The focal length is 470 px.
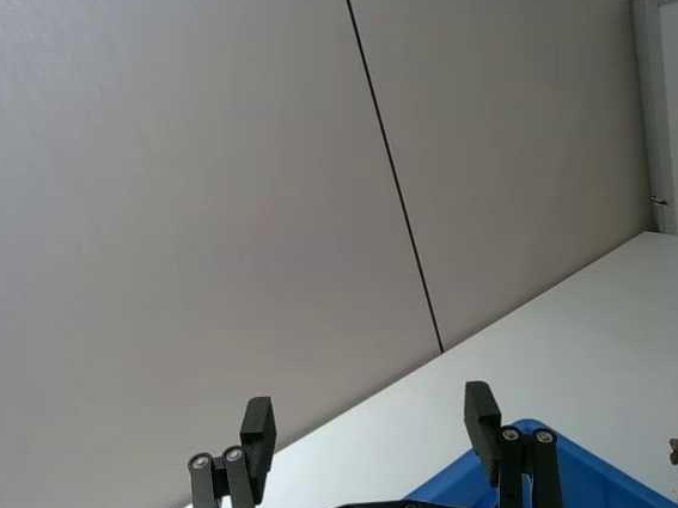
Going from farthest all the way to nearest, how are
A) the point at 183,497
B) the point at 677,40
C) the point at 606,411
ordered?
the point at 677,40 > the point at 183,497 > the point at 606,411

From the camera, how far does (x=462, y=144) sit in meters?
0.57

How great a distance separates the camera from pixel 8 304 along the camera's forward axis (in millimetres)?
397

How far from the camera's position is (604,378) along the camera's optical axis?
469mm

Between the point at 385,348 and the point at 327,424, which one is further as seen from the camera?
the point at 385,348

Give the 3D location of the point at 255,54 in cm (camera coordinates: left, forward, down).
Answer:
(8.0, 45.0, -19.2)

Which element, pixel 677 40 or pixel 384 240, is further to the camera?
pixel 677 40

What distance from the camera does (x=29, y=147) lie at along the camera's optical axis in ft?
1.27

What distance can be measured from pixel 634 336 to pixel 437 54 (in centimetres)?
38.9

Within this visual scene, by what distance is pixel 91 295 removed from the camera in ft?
1.39

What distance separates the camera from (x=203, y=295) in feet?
1.52

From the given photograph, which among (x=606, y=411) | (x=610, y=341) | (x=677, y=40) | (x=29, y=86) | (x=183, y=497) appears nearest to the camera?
(x=29, y=86)

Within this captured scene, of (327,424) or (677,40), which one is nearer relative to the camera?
(327,424)

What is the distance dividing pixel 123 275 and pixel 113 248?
0.03 metres

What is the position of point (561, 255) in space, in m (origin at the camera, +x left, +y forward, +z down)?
(-0.324, 0.674, 0.002)

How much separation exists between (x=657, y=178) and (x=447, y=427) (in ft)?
1.68

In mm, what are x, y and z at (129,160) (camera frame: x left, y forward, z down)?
(185, 420, -83)

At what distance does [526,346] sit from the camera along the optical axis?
556 mm

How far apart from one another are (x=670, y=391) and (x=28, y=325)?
576 millimetres

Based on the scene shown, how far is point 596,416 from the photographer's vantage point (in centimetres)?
42.8

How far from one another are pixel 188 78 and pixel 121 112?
6.7 centimetres

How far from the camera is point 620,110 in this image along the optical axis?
66.9cm

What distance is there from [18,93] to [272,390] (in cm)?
35.6
